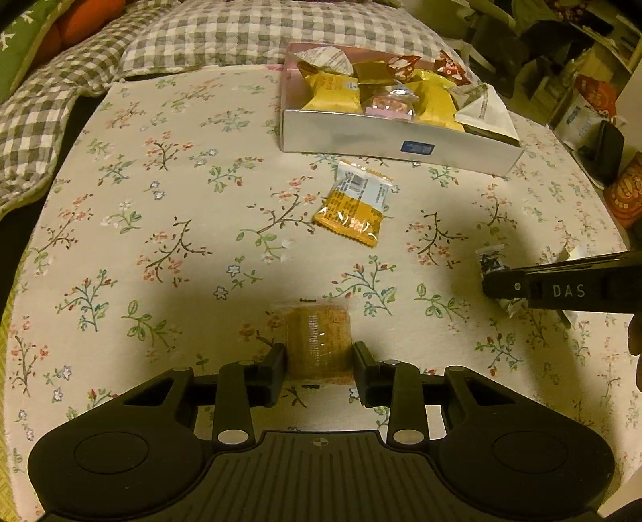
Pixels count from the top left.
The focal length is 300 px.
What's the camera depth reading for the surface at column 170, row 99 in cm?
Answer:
27.3
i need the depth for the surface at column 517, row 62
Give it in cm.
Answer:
83.2
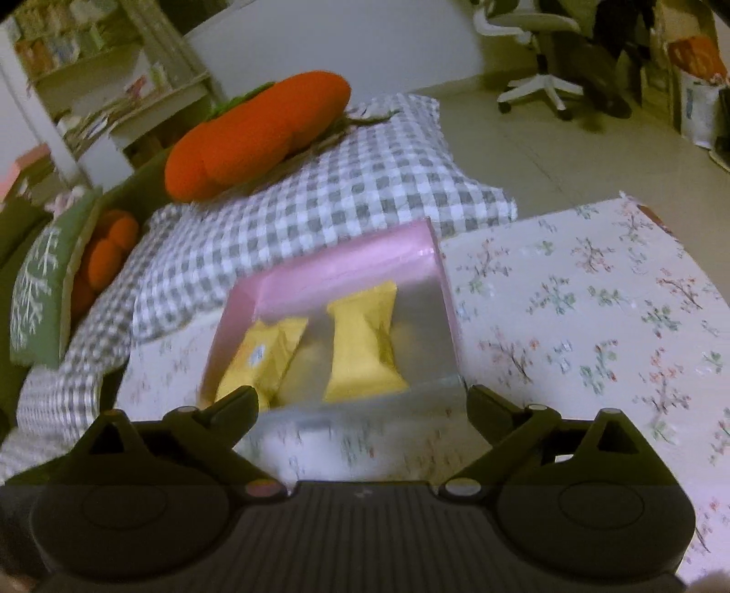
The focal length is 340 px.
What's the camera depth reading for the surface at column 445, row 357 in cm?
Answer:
28.0
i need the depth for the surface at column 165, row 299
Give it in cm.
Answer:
45.8
